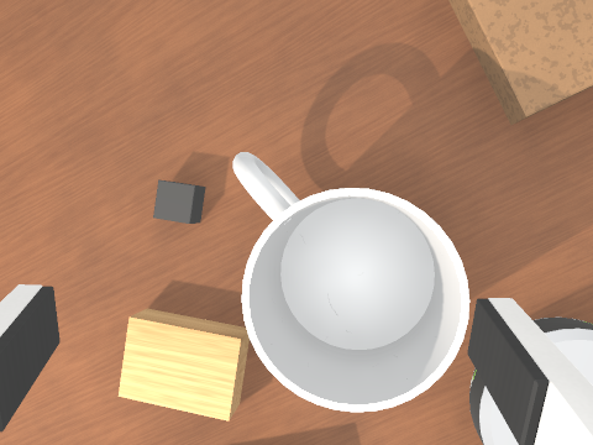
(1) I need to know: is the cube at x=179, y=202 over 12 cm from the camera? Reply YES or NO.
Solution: YES
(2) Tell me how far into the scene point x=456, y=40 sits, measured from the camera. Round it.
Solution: 29 cm
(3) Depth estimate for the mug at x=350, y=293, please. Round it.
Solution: 30 cm
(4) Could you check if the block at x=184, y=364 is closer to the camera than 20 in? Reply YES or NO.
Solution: YES
